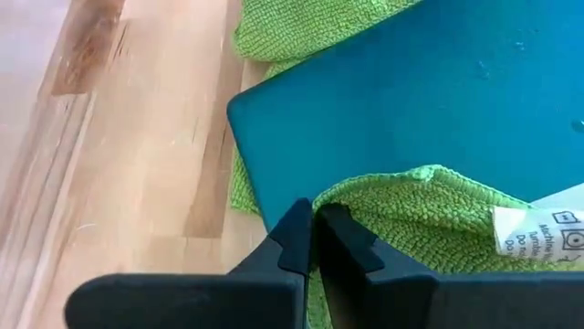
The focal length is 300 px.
Farther one, the microfiber cloth @ (411, 206) or the spot at pixel (51, 196)? spot at pixel (51, 196)
Farther one, the spot at pixel (494, 127) or the white care label @ (547, 228)? spot at pixel (494, 127)
Farther one, the spot at pixel (505, 106) or the spot at pixel (73, 22)? spot at pixel (73, 22)
